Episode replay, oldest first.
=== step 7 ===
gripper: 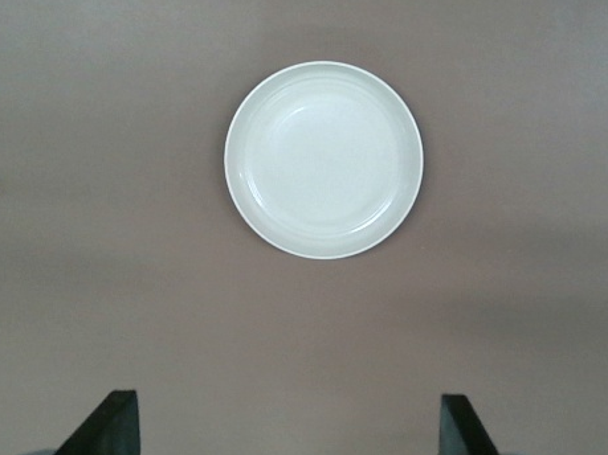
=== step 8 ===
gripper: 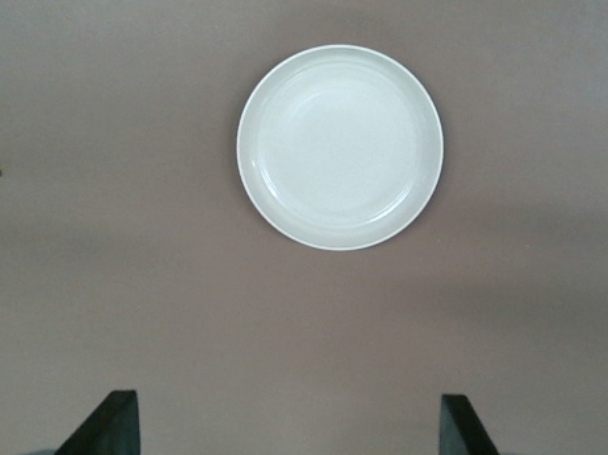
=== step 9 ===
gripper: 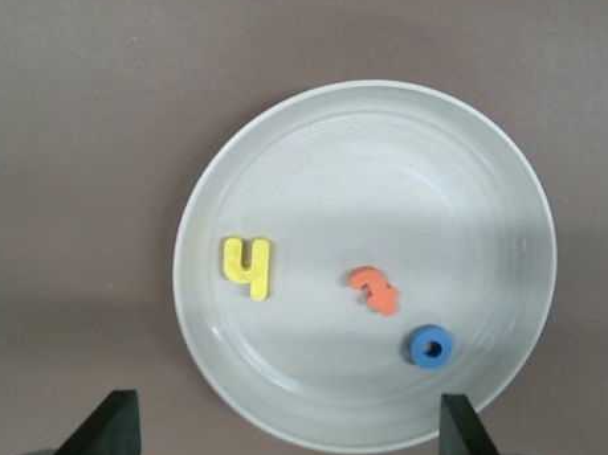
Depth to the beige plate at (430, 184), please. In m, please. Around 0.273 meters.
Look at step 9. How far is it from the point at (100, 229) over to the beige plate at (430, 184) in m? Around 0.176 meters.
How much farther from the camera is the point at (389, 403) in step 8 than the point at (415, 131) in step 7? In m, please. 0.093 meters.
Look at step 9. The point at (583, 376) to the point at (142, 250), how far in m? Around 0.272 meters.
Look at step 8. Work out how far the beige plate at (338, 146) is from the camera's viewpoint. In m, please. Around 0.509 meters.
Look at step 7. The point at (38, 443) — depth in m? Around 0.648 meters.
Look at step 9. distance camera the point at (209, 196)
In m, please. Around 0.254 meters.
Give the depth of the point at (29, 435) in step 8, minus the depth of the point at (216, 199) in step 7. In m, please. 0.091 meters.
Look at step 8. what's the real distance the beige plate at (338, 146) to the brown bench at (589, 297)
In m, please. Around 0.316 meters.
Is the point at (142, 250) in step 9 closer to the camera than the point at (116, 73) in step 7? Yes.
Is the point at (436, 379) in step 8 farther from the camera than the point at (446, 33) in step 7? Yes.
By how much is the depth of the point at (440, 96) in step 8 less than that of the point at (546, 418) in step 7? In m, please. 0.096 meters.
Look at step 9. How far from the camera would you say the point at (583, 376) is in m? Around 0.308 meters.
